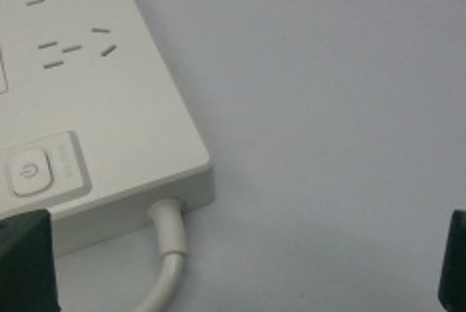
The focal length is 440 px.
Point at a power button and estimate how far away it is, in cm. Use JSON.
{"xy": [31, 176], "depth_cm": 14.9}
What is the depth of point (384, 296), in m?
0.15
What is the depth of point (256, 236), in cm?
16.6
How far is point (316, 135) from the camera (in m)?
0.19
